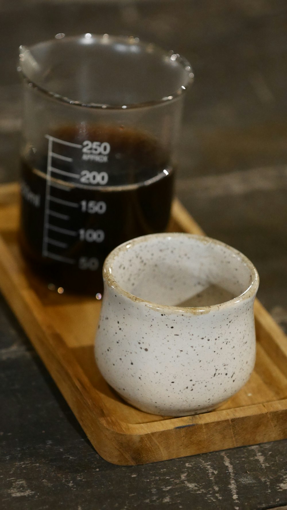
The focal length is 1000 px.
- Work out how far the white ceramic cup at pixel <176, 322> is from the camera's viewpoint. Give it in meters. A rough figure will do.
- 0.35 meters, roughly.
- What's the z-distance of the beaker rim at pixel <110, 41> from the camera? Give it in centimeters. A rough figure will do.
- Approximately 45 centimeters.
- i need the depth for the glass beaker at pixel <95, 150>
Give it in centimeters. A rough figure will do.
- 41 centimeters, roughly.
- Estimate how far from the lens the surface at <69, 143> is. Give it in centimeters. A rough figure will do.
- About 41 centimeters.
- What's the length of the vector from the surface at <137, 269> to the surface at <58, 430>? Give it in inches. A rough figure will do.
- ~3 inches
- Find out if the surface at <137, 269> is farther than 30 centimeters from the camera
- yes
